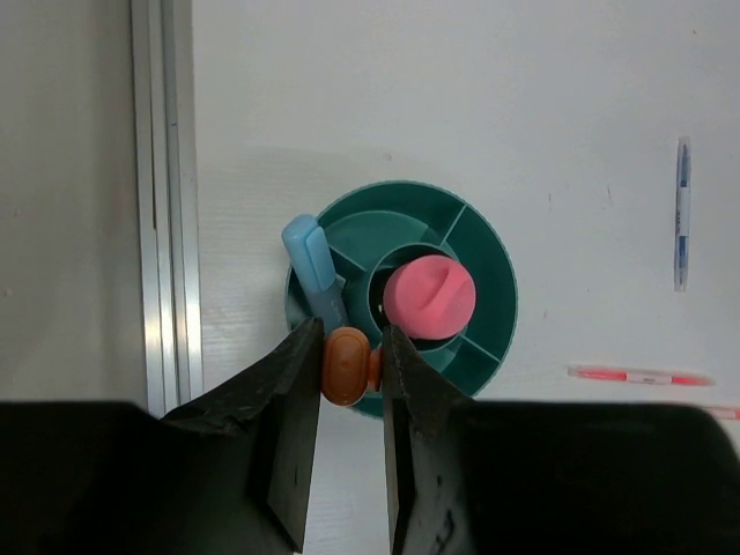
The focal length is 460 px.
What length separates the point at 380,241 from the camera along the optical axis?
0.336m

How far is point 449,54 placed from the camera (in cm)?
40.3

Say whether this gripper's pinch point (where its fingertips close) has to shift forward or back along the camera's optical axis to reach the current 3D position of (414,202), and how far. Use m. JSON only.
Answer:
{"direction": "forward", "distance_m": 0.160}

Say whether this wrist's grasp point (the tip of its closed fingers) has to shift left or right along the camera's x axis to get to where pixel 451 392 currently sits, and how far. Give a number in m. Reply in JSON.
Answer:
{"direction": "right", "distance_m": 0.022}

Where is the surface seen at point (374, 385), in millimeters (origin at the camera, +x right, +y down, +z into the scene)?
(1, 32, 141)

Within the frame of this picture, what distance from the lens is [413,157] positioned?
0.388m

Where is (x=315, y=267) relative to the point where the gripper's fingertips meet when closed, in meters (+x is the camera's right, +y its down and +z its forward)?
(-0.025, -0.024, 0.106)

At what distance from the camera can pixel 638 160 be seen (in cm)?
43.5

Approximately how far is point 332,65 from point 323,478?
33.6 cm

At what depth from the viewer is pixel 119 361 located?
337 millimetres

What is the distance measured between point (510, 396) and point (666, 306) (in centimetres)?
18.2

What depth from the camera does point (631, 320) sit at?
41.8 cm

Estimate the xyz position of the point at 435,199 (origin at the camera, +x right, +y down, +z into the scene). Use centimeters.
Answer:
(4.3, -5.4, 29.8)

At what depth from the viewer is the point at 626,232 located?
1.395ft

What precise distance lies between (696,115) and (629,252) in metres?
0.168

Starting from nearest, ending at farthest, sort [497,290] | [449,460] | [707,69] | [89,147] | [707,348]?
1. [449,460]
2. [497,290]
3. [89,147]
4. [707,348]
5. [707,69]

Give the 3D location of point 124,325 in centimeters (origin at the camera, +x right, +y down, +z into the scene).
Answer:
(-18.7, 3.3, 34.3)

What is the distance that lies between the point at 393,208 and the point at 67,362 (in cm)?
26.0

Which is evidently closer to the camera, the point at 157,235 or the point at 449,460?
the point at 449,460

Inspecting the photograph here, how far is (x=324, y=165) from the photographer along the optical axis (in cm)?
37.2

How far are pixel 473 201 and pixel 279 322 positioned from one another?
19.4 centimetres

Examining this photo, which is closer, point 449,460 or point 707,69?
point 449,460

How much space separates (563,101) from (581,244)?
5.37 inches

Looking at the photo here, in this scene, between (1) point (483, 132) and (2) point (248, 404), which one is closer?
(2) point (248, 404)

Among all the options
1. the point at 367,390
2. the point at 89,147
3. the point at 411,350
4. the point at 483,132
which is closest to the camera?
the point at 411,350

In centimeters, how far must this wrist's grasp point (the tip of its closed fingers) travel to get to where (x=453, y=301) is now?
8.4

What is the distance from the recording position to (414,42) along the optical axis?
1.305ft
